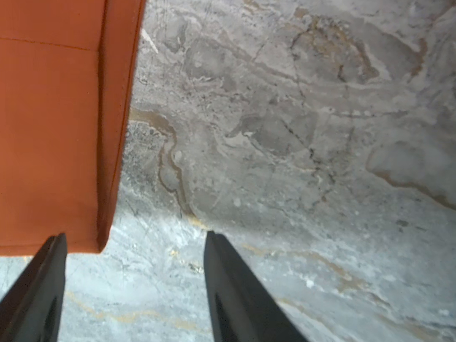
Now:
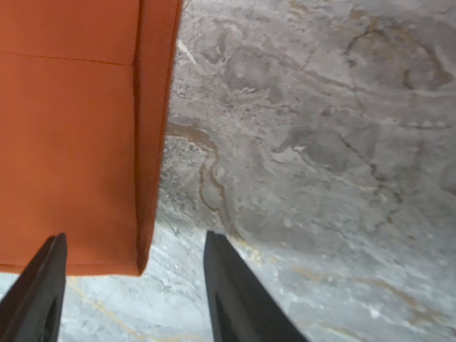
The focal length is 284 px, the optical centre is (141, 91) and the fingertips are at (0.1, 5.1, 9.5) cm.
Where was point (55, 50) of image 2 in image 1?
[21, 33]
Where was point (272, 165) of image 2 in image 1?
[225, 149]
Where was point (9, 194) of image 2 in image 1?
out of view
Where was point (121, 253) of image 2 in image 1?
[82, 233]
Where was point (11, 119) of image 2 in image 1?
out of view
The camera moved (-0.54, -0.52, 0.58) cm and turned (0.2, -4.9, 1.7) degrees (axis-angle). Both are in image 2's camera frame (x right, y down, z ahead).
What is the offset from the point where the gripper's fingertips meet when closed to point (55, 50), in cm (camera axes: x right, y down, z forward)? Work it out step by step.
Match in image 1: (21, 33)
Lens distortion: small, but non-square pixels can throw off triangulation
Estimated depth: about 12.1 cm
Right of the camera = (x - centre x) * depth / focal length = (55 - 141) * 12.1 / 284 = -3.7 cm
Down from the camera = (y - centre y) * depth / focal length = (50 - 91) * 12.1 / 284 = -1.7 cm
Offset = (right, down, depth) - fingertips = (-3.7, -1.7, 12.1) - (0.1, 5.1, 9.5) = (-3.8, -6.8, 2.6) cm
Between the fingers? no
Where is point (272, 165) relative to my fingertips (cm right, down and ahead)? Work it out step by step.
Match in image 1: (225, 149)
Lens distortion: small
Without the rotation = (225, 149) rotated by (-0.2, 4.9, -1.7) degrees = (254, 149)
Shift in x = 254 - 272 = -18 px
Pixels from centre = 254 - 141 = 113 px
Depth = (focal length * move right - pixels from centre * move ahead) / shift = (284 * (-0.54) - 113 * 0.58) / (-18) = (-153.36 - 65.54) / (-18) = -218.9 / (-18) = 12.2 cm
Right of the camera: about 5.6 cm
Down from the camera: about 2.9 cm
Offset = (right, down, depth) - fingertips = (5.6, 2.9, 12.2) - (0.1, 5.1, 9.5) = (5.5, -2.2, 2.7) cm
Between the fingers? no
